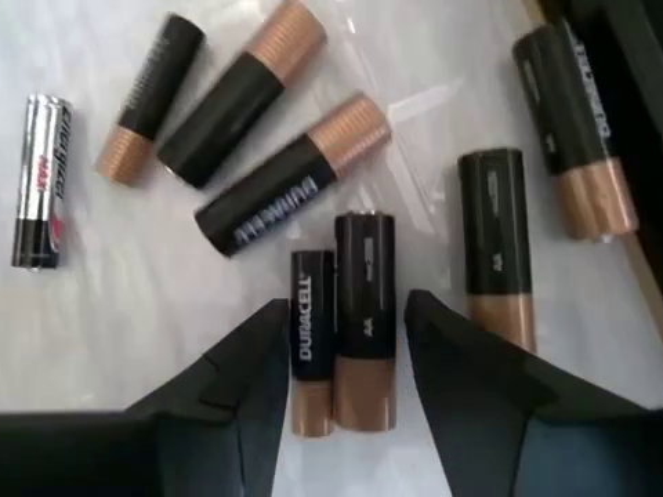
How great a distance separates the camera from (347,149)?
99 millimetres

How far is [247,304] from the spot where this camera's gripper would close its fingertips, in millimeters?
26

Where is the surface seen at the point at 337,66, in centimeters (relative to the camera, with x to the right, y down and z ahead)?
(0.1, -4.5, 11.1)

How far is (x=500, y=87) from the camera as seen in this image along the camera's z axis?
0.362 ft

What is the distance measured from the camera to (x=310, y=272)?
0.332 ft

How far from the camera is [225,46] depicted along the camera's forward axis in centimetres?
11.1

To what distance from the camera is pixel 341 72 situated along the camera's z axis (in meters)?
0.11

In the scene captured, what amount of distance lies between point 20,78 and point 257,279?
0.269ft

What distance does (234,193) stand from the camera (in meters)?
0.10

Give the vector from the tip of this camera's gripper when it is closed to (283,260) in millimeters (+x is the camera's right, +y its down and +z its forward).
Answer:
(-16, -16, 0)

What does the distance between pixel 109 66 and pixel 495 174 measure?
3.87 inches

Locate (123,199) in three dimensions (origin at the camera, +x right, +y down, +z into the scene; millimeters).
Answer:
(-53, -12, 111)

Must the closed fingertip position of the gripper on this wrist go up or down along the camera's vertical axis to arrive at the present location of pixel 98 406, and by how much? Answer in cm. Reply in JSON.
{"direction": "down", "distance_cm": 2.2}

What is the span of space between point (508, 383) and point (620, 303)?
0.201ft

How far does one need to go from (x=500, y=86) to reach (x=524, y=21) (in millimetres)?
17

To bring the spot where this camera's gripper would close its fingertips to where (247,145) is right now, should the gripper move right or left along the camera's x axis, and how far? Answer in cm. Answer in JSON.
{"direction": "left", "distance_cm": 2.5}

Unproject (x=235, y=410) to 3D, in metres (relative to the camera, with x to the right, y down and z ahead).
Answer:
(-0.013, 0.021, 0.059)

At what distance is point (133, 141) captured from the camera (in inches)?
4.09

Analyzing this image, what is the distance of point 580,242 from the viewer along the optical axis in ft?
0.36

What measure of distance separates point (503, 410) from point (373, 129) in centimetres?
6.2

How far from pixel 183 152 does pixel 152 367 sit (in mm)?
54

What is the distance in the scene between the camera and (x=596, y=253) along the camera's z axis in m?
0.11
